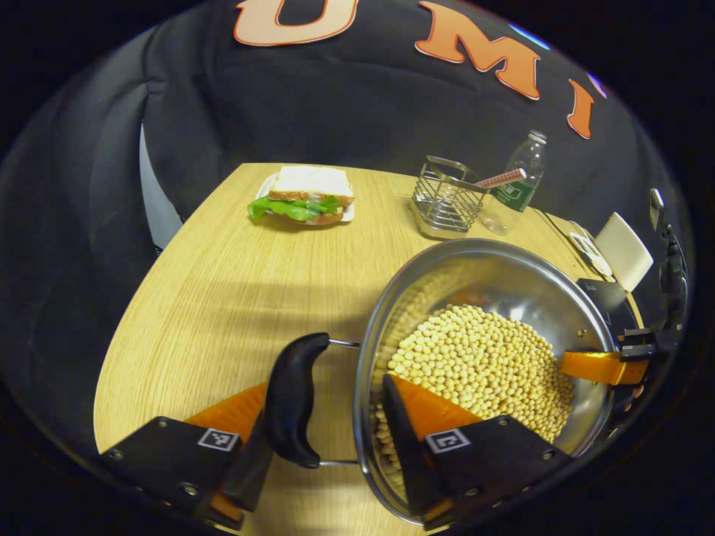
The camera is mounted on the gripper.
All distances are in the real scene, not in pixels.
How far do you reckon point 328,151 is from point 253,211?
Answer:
0.343m
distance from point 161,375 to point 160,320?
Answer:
0.062m
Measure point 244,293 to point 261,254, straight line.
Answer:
0.061m
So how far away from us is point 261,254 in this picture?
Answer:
0.244m
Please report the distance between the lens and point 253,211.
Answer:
0.254m
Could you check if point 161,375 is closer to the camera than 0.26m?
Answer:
yes
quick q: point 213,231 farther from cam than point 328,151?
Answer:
no
